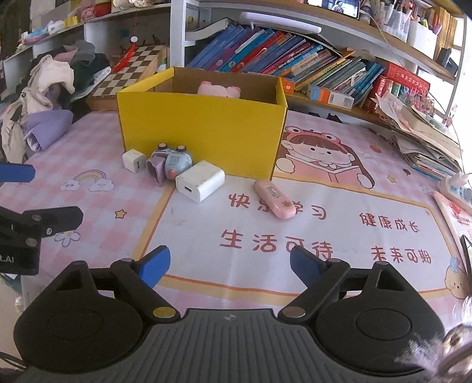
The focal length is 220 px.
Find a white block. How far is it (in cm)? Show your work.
Pixel: (199, 181)
Edge pixels: (182, 193), (217, 167)
Size in pixels = sqrt((217 - 182)^2 + (193 - 167)^2) = 44 px
Actual size: about 5.8 cm
Distance = focal length * actual size / size in pixels = 220 * 5.8 / 44 = 29.0 cm
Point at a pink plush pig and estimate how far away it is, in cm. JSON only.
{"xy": [205, 88], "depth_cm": 38.1}
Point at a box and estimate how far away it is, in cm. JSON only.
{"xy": [236, 135], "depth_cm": 28.1}
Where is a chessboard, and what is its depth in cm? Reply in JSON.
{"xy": [143, 56], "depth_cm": 54.1}
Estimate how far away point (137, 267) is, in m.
0.097
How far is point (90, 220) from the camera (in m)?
0.242
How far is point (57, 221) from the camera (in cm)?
11.5
